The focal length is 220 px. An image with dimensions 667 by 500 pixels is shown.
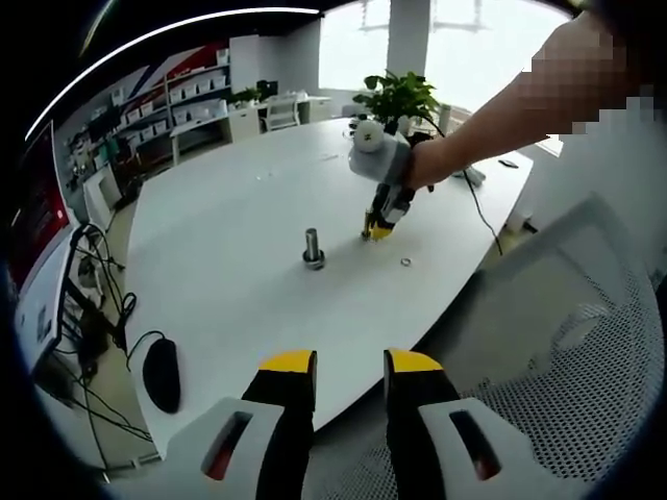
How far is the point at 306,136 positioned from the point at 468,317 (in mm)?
982

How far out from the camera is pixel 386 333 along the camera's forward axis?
27.8 centimetres

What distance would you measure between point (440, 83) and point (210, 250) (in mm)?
2689

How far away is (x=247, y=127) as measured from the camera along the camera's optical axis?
271.2cm

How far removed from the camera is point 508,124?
17.3cm

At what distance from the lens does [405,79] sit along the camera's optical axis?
0.768 m

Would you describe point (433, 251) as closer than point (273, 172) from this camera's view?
Yes

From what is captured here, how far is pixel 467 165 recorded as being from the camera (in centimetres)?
24.3

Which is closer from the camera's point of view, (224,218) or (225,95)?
(224,218)

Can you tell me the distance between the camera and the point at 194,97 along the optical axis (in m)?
3.160

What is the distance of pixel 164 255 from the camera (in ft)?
1.181

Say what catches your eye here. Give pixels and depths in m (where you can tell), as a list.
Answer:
- loose washer [405, 260]: 0.374 m
- white mesh chair [584, 343]
- large stud [313, 248]: 0.338 m
- black mouse [164, 372]
- potted plant [396, 96]: 0.797 m

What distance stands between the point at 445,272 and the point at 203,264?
442 millimetres

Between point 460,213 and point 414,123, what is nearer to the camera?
point 460,213

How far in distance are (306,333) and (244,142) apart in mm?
1024

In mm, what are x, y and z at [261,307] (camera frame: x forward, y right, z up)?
(298, -122, -81)

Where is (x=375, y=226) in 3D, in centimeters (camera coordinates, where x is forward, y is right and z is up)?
(36.4, 5.2, 4.3)

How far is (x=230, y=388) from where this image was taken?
0.683ft
